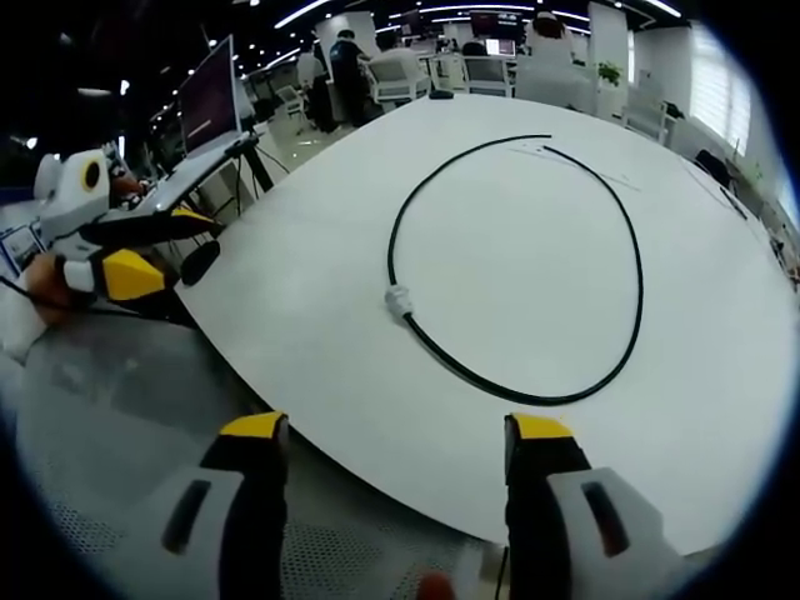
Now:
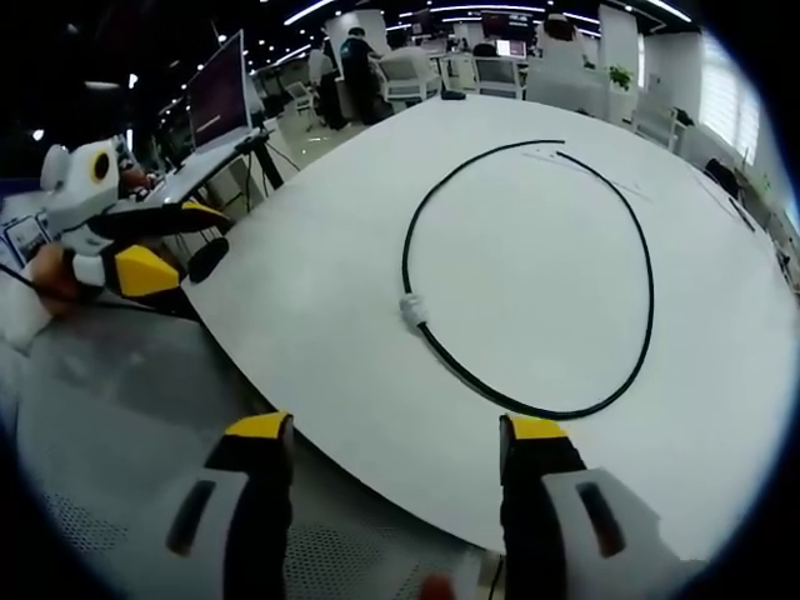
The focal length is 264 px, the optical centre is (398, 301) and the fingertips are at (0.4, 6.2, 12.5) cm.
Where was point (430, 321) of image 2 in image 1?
[415, 312]
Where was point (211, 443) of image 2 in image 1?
[206, 443]
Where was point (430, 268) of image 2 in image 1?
[416, 263]
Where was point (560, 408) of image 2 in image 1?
[549, 392]
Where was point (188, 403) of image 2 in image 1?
[183, 404]
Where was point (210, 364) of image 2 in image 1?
[205, 367]
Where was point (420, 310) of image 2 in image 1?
[405, 301]
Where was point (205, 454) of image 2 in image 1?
[200, 454]
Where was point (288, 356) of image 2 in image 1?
[280, 356]
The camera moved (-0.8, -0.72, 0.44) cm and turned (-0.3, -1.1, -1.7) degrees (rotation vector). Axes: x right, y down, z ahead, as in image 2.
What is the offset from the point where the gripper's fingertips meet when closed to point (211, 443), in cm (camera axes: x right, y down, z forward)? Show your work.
Match in image 1: (206, 443)
Lens distortion: too large to triangulate
Estimated depth ≈ 15.8 cm
Right of the camera ≈ -15.9 cm
Down from the camera ≈ 12.1 cm
From the fingertips = (right, down, depth) - fingertips = (-15.9, 12.1, 15.8) - (0.4, 6.2, 12.5) = (-16.3, 5.9, 3.3) cm
Between the fingers? no
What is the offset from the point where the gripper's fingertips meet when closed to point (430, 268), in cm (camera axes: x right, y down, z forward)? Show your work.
Match in image 1: (416, 263)
Lens distortion: small
With the camera's turn undone = (416, 263) rotated by (0.3, 1.1, 1.7) degrees = (422, 262)
Parallax in x = 422 - 430 = -8 px, too small to triangulate
Estimated depth ≈ 28.8 cm
Right of the camera = (x - centre x) × depth / focal length = (430 - 398) × 28.8 / 264 = 3.5 cm
Down from the camera = (y - centre y) × depth / focal length = (268 - 301) × 28.8 / 264 = -3.6 cm
From the fingertips = (right, down, depth) - fingertips = (3.5, -3.6, 28.8) - (0.4, 6.2, 12.5) = (3.1, -9.8, 16.3) cm
Between the fingers? no
